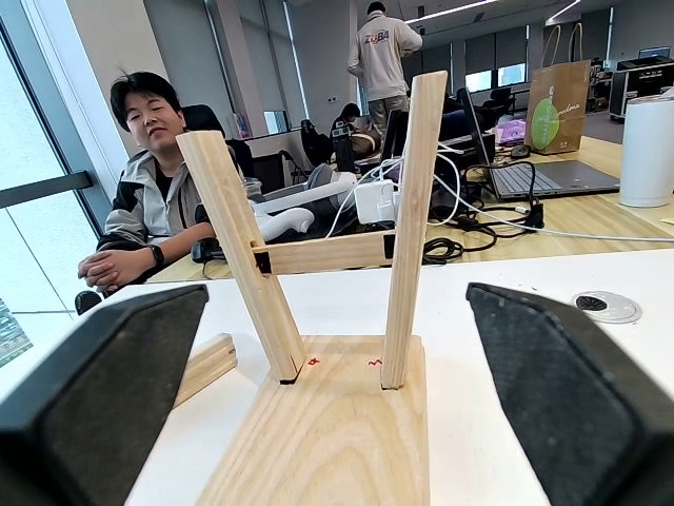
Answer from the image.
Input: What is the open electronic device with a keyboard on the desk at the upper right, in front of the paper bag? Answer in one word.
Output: Laptop
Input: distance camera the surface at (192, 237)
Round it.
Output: 97 centimeters
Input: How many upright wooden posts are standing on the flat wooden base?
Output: Two posts
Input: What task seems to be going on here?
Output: A small wooden structure is being put together from separate pieces on a white table.
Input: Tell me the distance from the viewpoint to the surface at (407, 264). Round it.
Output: 22 centimeters
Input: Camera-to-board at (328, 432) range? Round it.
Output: 23 centimeters
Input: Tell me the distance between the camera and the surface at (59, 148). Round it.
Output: 140 centimeters
